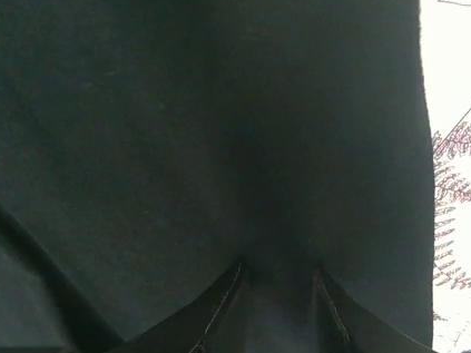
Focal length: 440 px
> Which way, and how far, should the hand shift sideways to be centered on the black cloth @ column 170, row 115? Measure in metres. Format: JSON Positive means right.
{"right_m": -0.027}
